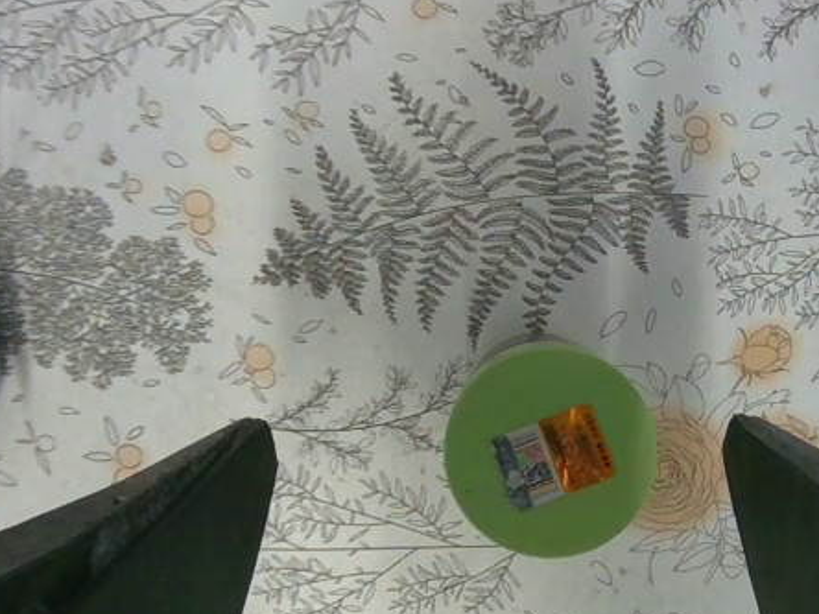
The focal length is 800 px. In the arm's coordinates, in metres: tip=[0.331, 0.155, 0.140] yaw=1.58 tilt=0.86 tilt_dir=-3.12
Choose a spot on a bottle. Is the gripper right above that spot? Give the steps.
Bottle: pixel (550, 450)
Going straight down, the gripper lands at: (501, 416)
Error right in the image ≈ 0.011 m
Error up in the image ≈ -0.008 m
Image right, in the arm's axes = (cos(yaw), sin(yaw)) = (cos(1.58), sin(1.58)) = (-0.009, 1.000)
Image up, in the arm's axes = (-sin(yaw), cos(yaw)) = (-1.000, -0.009)
Move = error right · image right + error up · image up = 0.011 · (-0.009, 1.000) + (-0.008) · (-1.000, -0.009) = (0.008, 0.011) m
Target = tip + move = (0.331, 0.155) + (0.008, 0.011) = (0.339, 0.166) m
Length of the move = √(0.008² + 0.011²) = 0.014 m
Lined up (within 0.02 m)? 0.014 < 0.02, so yes
